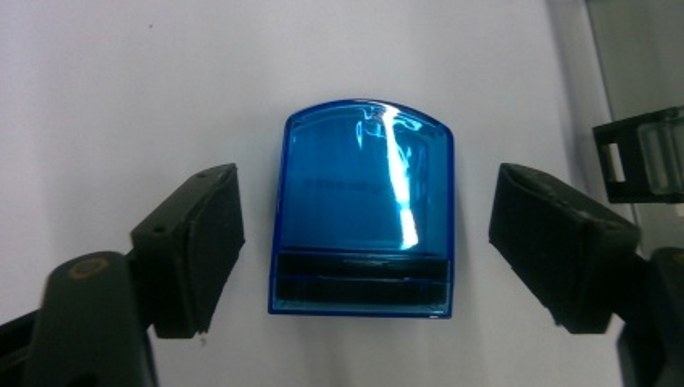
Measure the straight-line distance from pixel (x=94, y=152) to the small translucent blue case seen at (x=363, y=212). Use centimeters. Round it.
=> 8 centimeters
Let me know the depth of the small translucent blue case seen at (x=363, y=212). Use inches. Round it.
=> 4 inches
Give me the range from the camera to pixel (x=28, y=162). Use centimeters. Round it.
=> 10 centimeters
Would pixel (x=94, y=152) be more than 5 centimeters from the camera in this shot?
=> yes
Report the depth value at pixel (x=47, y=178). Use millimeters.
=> 103 millimeters
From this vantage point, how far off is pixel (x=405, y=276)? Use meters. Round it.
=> 0.10 meters
